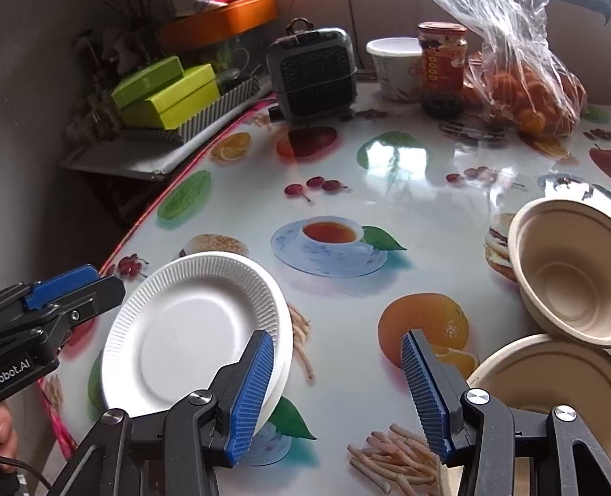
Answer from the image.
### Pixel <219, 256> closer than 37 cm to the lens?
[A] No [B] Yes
B

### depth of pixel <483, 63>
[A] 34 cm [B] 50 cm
A

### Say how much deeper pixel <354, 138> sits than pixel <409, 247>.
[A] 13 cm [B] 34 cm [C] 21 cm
A

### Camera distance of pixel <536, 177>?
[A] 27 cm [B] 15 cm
A

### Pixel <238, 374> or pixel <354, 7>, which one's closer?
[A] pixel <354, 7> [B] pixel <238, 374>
B

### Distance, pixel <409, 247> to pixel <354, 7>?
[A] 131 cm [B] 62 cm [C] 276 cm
B

